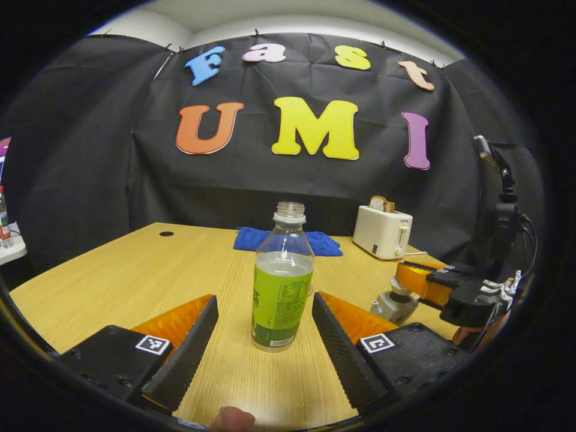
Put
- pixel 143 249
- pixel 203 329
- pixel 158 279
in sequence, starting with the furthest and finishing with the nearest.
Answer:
1. pixel 143 249
2. pixel 158 279
3. pixel 203 329

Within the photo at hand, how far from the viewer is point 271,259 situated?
0.151 metres

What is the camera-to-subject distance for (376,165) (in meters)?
0.664

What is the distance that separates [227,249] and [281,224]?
39.1 centimetres

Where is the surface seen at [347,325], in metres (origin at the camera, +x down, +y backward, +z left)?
(0.078, -0.098, -0.041)

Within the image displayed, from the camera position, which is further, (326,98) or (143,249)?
(326,98)

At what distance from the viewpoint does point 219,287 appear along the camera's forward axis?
311mm

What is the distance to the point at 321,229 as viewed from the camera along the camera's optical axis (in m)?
0.720

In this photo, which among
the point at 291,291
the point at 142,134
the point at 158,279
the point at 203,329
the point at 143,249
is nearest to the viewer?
the point at 203,329

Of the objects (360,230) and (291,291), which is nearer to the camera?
(291,291)

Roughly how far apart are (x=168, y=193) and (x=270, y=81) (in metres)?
0.690

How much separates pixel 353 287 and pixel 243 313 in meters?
0.234

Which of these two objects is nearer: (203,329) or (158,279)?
(203,329)

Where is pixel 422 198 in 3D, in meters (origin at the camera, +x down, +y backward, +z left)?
(-0.087, -0.691, -0.609)

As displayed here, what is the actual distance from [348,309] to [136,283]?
35.5 cm

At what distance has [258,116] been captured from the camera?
2.061 ft

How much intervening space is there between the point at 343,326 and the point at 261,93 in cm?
83.7

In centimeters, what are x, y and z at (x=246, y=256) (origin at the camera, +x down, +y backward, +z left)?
(12.0, -47.5, 10.5)

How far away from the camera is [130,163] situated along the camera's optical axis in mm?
587

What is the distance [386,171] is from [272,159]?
0.453 meters

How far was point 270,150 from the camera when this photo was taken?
25.37 inches

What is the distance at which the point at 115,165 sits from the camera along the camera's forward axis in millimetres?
518

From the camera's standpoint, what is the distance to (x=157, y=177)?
641 mm
